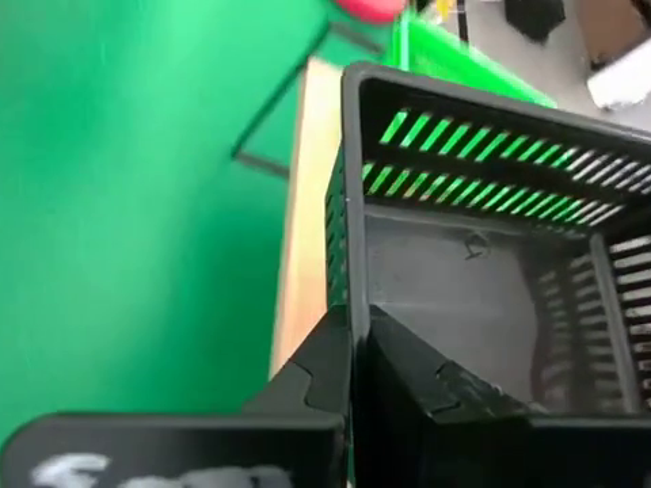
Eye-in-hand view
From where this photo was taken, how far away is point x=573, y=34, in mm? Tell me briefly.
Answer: From the viewpoint of this photo, point x=573, y=34 is 3024 millimeters away.
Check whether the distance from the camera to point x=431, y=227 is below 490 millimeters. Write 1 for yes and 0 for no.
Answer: 1
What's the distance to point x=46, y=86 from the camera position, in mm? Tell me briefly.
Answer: Along the camera's viewing axis, point x=46, y=86 is 345 millimeters out.
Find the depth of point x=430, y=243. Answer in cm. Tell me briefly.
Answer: From where the picture was taken, point x=430, y=243 is about 19.9 centimeters away.
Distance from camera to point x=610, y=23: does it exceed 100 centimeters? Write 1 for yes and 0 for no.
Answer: 1
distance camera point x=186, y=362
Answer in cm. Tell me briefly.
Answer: The distance between the lens and point x=186, y=362 is 33.1 centimeters.
